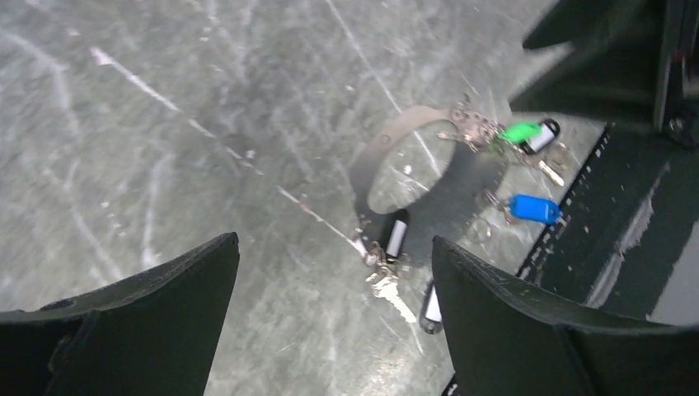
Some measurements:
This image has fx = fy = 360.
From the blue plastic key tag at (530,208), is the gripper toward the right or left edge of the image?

left

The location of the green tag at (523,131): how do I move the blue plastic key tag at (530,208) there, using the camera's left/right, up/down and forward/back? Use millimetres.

left: 5, up: 71, forward: 4

